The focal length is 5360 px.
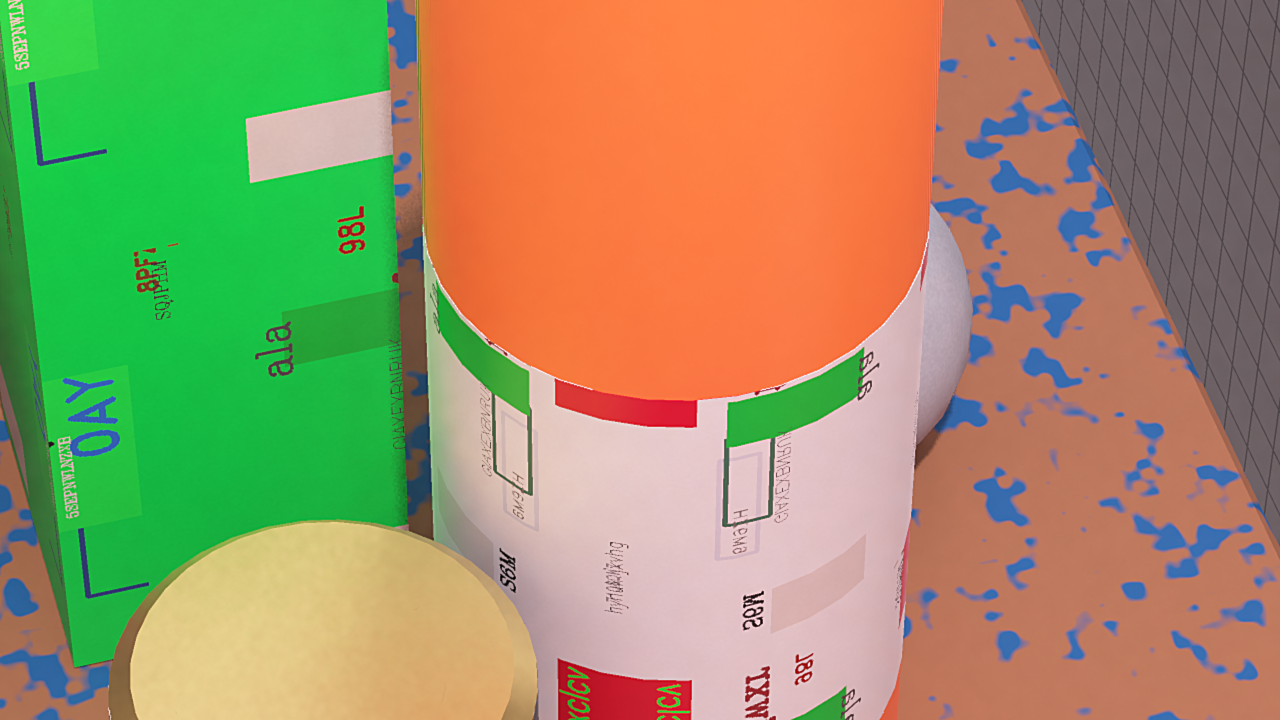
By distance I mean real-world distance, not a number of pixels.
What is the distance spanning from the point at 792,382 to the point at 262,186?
0.408 ft

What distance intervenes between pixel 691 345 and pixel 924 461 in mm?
215

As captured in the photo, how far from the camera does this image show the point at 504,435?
3.038 feet

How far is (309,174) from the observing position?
97.9cm

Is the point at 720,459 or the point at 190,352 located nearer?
the point at 720,459

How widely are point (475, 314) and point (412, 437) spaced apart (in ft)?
0.641

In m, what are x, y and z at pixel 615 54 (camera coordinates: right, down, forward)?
(-0.004, -0.048, 0.845)

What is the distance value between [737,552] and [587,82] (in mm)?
116

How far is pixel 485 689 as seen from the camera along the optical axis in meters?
0.918

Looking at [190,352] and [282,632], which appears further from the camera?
[190,352]

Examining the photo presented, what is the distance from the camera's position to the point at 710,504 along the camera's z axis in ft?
3.027

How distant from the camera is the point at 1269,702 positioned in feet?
3.470

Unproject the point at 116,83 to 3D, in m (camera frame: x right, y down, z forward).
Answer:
(-0.093, -0.049, 0.949)

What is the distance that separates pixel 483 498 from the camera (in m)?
0.945

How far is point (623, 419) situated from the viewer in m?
0.907

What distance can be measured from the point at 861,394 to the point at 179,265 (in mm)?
141

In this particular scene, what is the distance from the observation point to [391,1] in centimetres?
119.1

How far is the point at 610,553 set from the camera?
934 mm

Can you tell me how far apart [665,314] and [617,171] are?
0.110ft

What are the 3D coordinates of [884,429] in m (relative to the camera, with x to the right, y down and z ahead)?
(0.043, 0.012, 0.937)
